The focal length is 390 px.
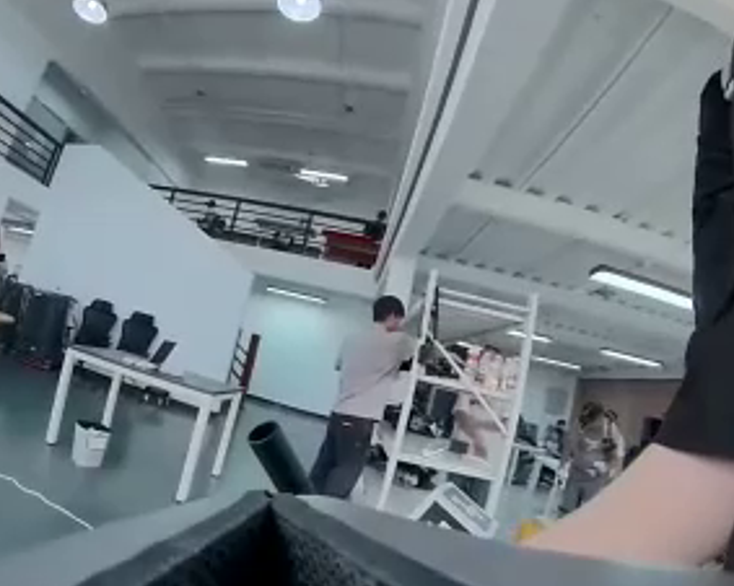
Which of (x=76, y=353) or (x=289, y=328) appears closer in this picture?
(x=76, y=353)

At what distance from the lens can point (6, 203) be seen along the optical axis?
4.364 m

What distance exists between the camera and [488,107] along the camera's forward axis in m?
1.757

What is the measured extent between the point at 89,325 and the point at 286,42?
5.602 meters

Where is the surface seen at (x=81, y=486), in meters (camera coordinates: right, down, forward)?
(-1.614, 1.160, 1.739)

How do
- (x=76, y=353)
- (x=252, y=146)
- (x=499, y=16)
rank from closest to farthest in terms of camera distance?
(x=499, y=16), (x=76, y=353), (x=252, y=146)

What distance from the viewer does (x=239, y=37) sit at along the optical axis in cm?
586.1

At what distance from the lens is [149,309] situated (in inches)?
190.34

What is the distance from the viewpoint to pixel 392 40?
5.794 meters

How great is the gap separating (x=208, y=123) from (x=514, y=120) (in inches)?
314.26

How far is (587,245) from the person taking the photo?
11.430 ft

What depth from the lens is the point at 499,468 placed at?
1.992 meters

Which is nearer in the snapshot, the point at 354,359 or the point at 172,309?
the point at 354,359

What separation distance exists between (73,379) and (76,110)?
19.018 feet

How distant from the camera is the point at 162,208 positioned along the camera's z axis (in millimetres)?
5132

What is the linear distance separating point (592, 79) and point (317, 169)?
8416 millimetres

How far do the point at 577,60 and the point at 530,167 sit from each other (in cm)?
97.2

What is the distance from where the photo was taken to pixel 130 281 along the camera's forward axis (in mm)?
4861

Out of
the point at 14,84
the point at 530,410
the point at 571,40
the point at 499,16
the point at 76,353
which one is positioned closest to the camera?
the point at 499,16

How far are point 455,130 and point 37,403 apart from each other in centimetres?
402.0

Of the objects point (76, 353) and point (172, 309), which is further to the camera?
point (172, 309)

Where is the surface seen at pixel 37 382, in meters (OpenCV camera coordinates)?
(-3.648, 1.027, 3.337)

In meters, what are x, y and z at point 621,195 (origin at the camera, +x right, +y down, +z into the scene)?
(1.794, -0.668, 2.618)
